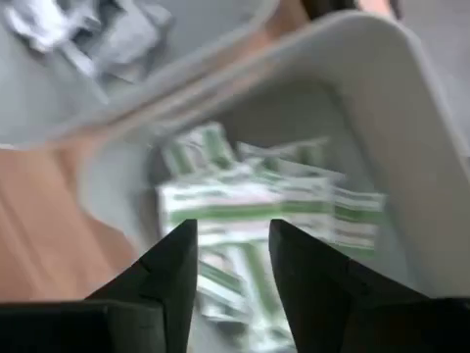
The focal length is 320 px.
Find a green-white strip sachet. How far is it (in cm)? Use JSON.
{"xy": [198, 151], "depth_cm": 16.9}
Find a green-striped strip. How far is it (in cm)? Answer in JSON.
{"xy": [217, 276], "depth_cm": 16.2}
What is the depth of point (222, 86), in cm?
12.7
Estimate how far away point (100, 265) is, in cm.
21.4
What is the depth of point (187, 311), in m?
0.083
